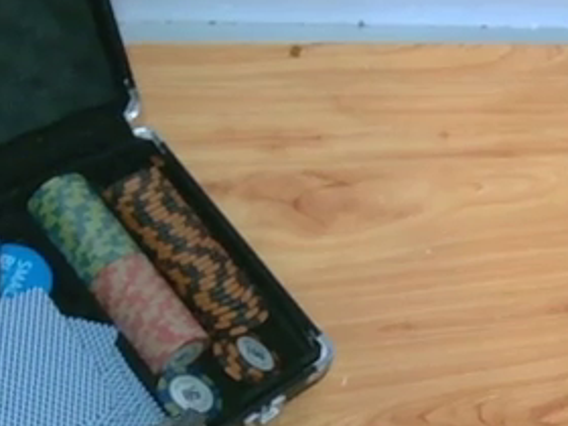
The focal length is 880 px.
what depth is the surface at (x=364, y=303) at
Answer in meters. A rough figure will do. ~0.61 m
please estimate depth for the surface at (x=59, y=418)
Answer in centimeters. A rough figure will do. ~51 cm
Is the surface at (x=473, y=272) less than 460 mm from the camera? No
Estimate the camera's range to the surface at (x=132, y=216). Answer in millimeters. ~584 mm
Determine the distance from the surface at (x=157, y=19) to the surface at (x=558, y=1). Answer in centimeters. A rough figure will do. ~35 cm
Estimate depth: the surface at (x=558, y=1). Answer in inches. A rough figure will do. ~31 in
